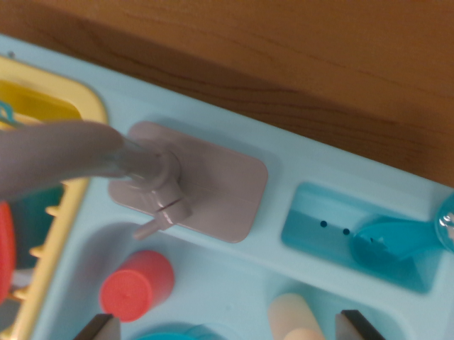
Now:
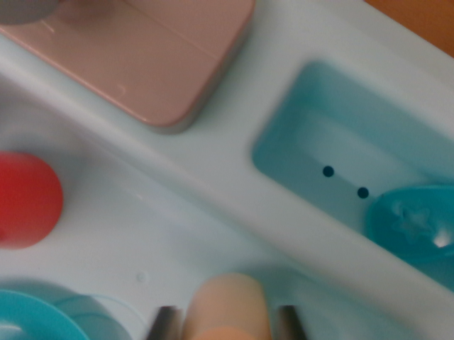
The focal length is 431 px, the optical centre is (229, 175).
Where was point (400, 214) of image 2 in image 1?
[369, 241]
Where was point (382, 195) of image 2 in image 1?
[357, 232]
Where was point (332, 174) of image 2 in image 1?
[326, 225]
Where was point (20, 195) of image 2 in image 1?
[160, 281]
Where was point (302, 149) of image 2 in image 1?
[306, 214]
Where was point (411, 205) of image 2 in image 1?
[374, 235]
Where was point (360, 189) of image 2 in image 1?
[344, 230]
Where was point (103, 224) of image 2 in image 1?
[200, 281]
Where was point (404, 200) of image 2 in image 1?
[370, 232]
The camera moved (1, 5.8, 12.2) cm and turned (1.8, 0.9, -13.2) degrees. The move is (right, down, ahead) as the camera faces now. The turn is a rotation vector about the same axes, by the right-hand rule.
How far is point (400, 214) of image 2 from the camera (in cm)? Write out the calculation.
In image 1: (369, 241)
Lens distortion: small
With the camera's turn undone = (369, 241) rotated by (-1.8, -0.9, 13.2) degrees = (342, 284)
Parallax in y = 284 - 214 = 70 px
Pixels from centre = 284 - 175 = 109 px
Depth = (focal length · move down - pixels from centre · move ahead) / parallax = (431 · 5.8 - 109 · 12.2) / 70 = (2499.8 - 1329.8) / 70 = 1170 / 70 = 16.7 cm
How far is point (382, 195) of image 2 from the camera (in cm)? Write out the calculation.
In image 1: (357, 232)
Lens distortion: small
With the camera's turn undone = (357, 232) rotated by (-1.8, -0.9, 13.2) degrees = (332, 273)
Parallax in y = 273 - 195 = 78 px
Pixels from centre = 273 - 175 = 98 px
Depth = (focal length · move down - pixels from centre · move ahead) / parallax = (431 · 5.8 - 98 · 12.2) / 78 = (2499.8 - 1195.6) / 78 = 1304.2 / 78 = 16.7 cm
